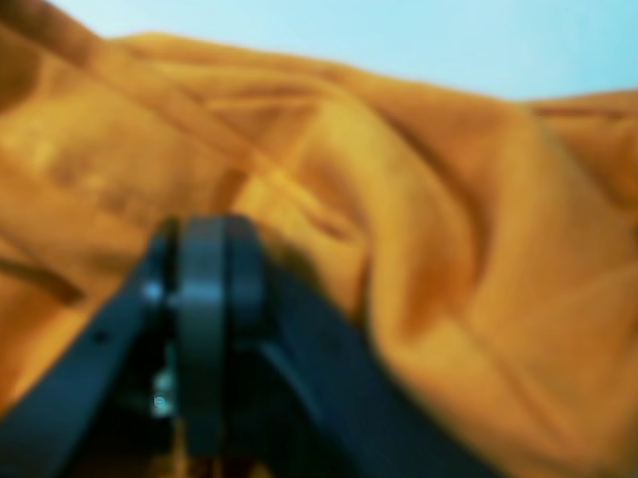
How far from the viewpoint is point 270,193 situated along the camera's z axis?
0.411ft

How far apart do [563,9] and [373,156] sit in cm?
5.1

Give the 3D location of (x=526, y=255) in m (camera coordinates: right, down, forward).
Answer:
(0.038, 0.004, 0.116)

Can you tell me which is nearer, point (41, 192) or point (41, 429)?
point (41, 429)

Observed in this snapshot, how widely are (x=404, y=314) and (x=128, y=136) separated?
0.071m

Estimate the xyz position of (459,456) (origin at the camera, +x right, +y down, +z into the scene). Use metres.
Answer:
(0.016, 0.025, 0.066)

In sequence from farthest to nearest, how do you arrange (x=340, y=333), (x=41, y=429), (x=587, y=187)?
(x=587, y=187) > (x=340, y=333) > (x=41, y=429)

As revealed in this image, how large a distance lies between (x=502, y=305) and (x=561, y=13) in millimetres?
63

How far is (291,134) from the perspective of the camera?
0.126m

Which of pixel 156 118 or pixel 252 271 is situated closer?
pixel 252 271

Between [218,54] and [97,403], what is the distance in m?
0.091

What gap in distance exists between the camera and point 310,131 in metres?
0.125

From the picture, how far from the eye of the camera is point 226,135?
0.412 feet

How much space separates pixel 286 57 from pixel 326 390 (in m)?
0.084

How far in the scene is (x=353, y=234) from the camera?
0.396 ft

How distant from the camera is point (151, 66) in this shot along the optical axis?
12.7 cm

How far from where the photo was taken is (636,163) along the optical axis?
0.121 meters

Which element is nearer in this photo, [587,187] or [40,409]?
[40,409]

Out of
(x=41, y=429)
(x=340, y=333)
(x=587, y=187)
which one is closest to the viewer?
(x=41, y=429)

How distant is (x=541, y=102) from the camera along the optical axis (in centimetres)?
12.7

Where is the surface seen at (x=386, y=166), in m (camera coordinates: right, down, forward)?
(0.013, -0.014, 0.118)

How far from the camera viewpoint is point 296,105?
125mm

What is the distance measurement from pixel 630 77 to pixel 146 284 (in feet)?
0.347
